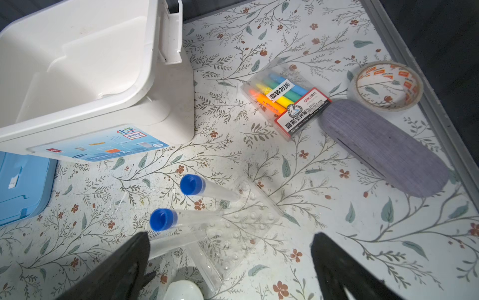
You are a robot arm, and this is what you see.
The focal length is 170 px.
To drag the grey case near <385, 148> toward the middle of the image, which side of it do you hold, left or right?
Answer:
left
Hooking the tape roll near <386, 86> and towing it rightward across the picture would take it which way, away from the centre or toward the centre?
Answer:
away from the centre
